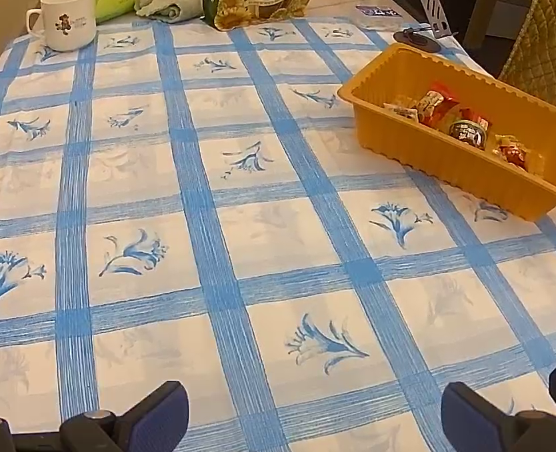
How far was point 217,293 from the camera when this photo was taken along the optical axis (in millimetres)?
377

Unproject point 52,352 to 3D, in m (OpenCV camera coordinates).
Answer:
(-0.163, 0.087, 0.324)

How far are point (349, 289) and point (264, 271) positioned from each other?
69 millimetres

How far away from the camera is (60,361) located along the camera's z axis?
1.050 ft

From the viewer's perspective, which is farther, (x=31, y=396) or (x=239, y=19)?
(x=239, y=19)

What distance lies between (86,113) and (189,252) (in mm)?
261

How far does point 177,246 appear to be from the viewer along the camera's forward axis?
40.8 centimetres

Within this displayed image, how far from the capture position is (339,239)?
0.43 meters

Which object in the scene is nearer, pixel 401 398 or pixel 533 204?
pixel 401 398

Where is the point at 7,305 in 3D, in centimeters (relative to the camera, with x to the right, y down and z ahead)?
(-21.4, 5.8, 34.7)

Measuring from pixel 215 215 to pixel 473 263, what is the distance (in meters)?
0.24

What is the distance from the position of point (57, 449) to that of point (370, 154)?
19.14 inches

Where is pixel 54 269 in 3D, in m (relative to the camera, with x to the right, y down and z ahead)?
(-0.183, 0.032, 0.378)

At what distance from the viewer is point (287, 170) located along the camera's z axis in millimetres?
497

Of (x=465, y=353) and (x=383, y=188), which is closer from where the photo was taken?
(x=465, y=353)

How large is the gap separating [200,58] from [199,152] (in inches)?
8.98

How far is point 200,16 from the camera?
0.78 m

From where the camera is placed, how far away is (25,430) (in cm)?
27.8

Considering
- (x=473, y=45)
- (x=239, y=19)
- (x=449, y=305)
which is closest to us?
(x=449, y=305)

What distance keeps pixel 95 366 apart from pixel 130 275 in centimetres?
8.4

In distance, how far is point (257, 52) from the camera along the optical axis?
0.69m

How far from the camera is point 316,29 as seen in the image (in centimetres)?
78.8

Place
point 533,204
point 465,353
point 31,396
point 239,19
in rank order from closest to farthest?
point 31,396 → point 465,353 → point 533,204 → point 239,19
